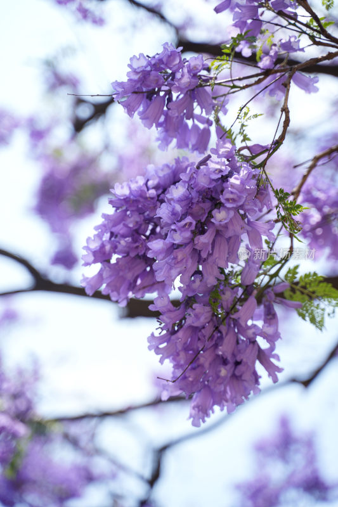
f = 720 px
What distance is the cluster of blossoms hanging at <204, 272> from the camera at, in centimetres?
93.9 cm.
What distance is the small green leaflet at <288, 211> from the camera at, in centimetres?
97.6 cm.
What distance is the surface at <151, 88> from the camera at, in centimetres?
104.5 cm.
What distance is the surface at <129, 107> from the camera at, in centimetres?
104.5 cm.
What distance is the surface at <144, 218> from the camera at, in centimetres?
106.8 cm.
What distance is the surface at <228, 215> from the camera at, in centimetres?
88.6 cm.
